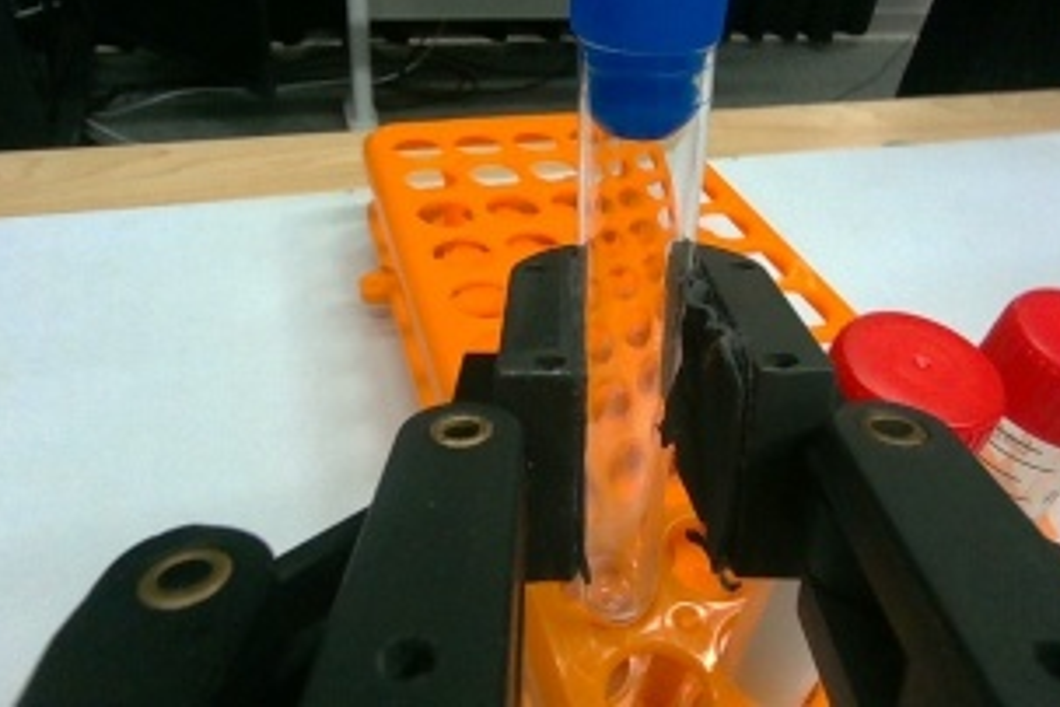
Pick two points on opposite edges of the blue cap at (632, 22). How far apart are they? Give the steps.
Real size ≈ 1.3 cm
Edge pixels: (571, 22), (722, 22)
Apparent size = 722 − 571 = 151 px
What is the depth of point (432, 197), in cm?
25.0
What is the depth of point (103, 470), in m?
0.209
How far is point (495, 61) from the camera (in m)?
2.077
